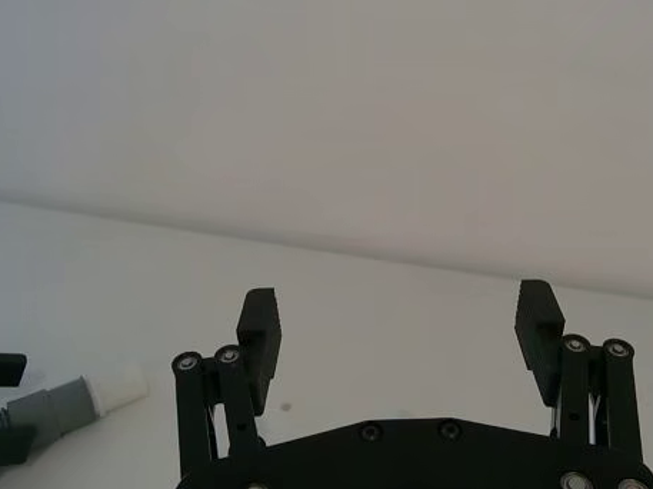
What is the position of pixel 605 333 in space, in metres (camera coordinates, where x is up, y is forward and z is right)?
(-0.057, 0.343, 0.177)

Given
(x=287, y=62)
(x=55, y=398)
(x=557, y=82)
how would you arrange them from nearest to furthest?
(x=55, y=398) < (x=557, y=82) < (x=287, y=62)

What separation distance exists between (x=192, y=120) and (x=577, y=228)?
0.291 metres

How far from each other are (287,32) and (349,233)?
153 millimetres

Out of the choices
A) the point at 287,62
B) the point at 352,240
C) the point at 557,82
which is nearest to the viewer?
the point at 557,82

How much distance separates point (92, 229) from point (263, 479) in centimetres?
38.7

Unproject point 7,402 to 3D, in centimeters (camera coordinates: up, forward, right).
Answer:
(-7.6, 28.4, -15.3)

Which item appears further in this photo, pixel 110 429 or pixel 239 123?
pixel 239 123

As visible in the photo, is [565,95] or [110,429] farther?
[565,95]

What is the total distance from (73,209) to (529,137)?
1.220 feet

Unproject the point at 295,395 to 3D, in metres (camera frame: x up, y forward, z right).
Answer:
(-0.082, 0.310, -0.017)

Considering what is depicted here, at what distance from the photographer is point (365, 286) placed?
1.267ft

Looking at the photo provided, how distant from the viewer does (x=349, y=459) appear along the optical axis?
0.364 ft

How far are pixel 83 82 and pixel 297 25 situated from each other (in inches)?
7.11

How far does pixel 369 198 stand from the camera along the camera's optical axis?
1.363 feet

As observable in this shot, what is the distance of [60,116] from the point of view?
46.0 centimetres

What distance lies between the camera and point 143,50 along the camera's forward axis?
40.9cm

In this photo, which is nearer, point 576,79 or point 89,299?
point 576,79

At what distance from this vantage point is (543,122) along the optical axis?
1.145ft

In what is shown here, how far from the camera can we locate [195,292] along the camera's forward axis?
385 mm

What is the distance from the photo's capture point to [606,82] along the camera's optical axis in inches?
12.81

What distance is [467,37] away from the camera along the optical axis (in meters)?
0.337

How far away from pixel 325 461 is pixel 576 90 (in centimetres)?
30.4
